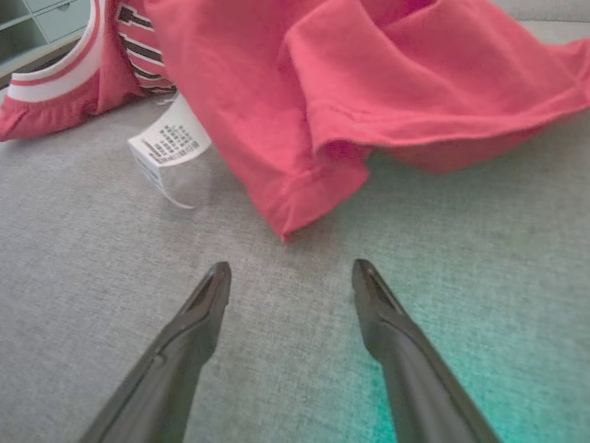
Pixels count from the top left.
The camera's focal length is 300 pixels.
line length the white care label located at (169, 138) to the spot at pixel (442, 316) ... 12.8cm
